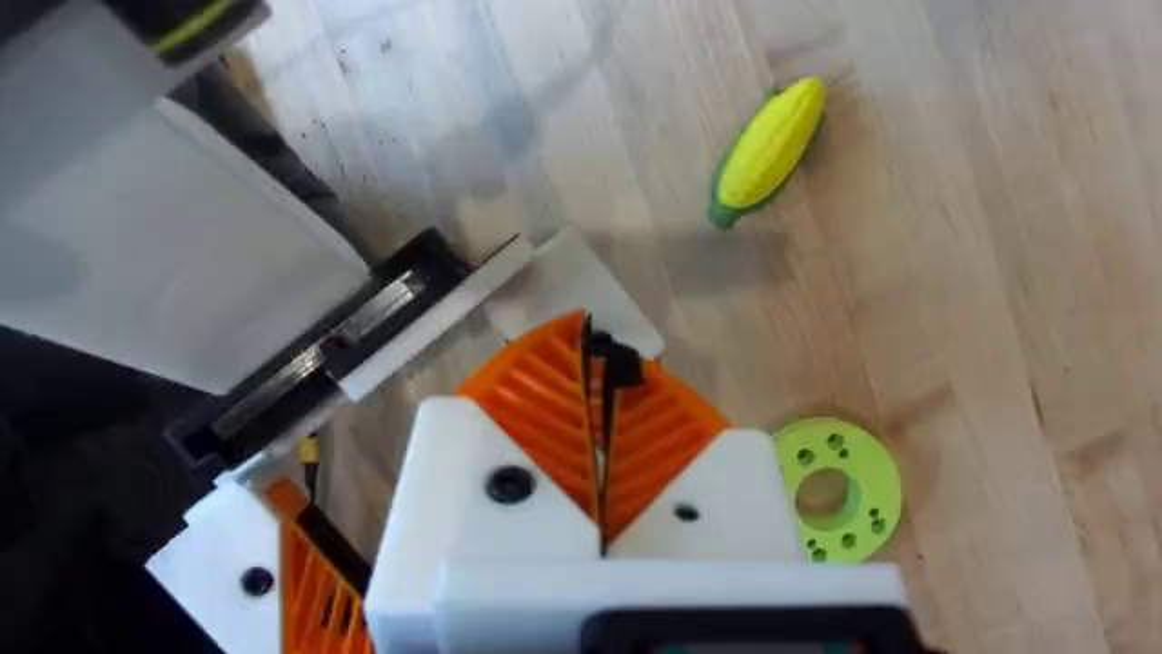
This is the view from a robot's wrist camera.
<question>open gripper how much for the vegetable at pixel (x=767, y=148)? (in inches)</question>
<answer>1.3 in</answer>
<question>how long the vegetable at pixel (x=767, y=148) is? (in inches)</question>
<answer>3.7 in</answer>
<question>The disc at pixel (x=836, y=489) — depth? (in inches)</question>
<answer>15.7 in</answer>
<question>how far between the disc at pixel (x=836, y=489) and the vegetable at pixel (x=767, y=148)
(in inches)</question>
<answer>8.1 in</answer>
